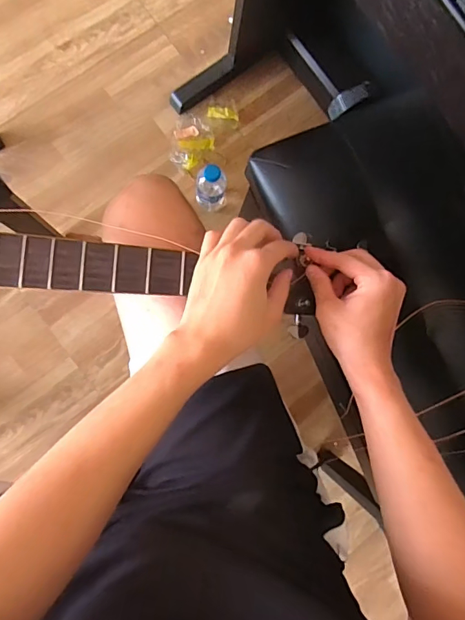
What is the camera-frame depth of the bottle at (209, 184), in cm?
92.1
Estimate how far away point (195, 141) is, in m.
0.99
